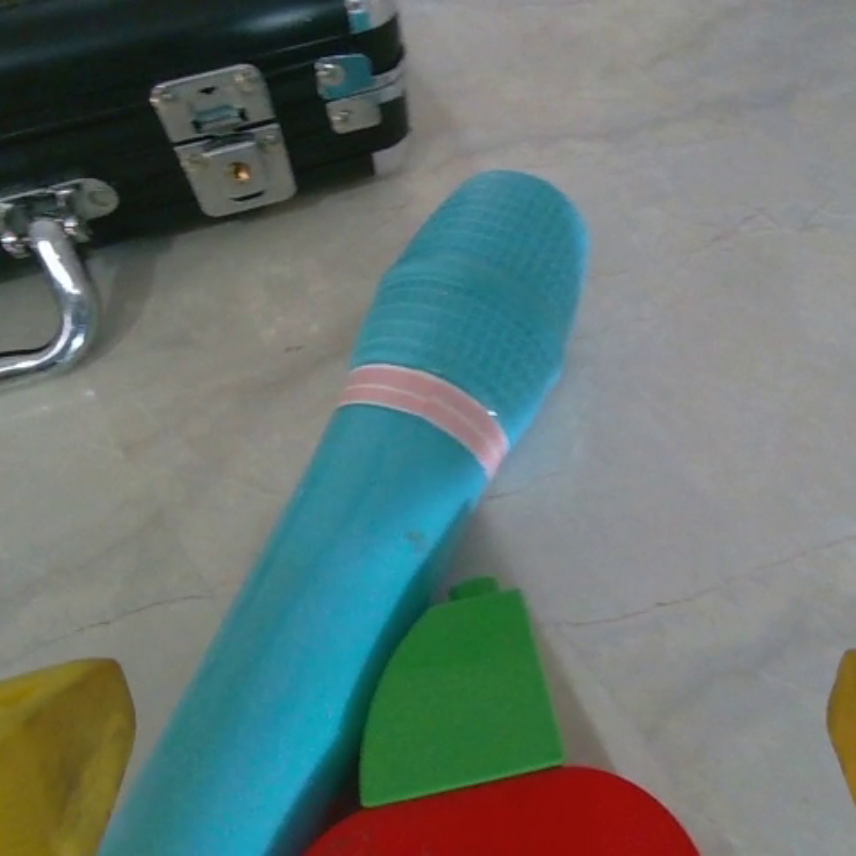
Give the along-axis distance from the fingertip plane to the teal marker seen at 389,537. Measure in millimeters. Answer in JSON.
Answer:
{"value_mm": 35}
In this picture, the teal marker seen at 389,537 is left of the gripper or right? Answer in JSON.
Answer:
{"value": "left"}
